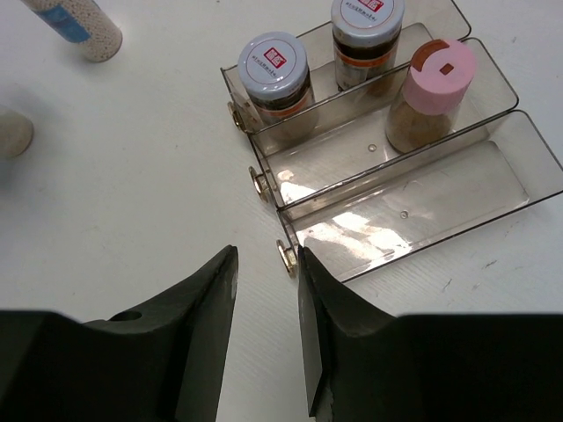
Query: What does the pale red-marked lid located at (442, 69) measure across?
1: 8 cm
2: 5 cm
Result: 2
